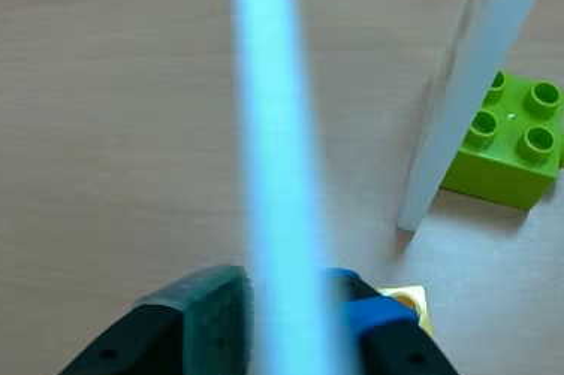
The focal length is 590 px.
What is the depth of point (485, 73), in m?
0.11
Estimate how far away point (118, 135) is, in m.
0.18
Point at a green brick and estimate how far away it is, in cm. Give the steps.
Location: (507, 145)
Endpoints: (494, 202), (554, 85)
Span in the image = sqrt((554 - 494)^2 + (202 - 85)^2) = 131 px
Real span ≈ 3.8 cm
Depth = focal length * real span / span in the image = 590 * 3.8 / 131 = 17.1 cm
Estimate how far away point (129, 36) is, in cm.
20.0
